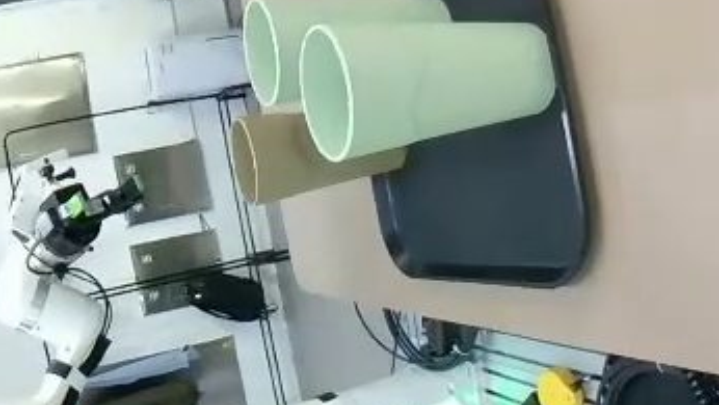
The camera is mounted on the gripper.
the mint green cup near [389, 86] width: 7 centimeters
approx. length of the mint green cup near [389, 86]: 17 centimeters
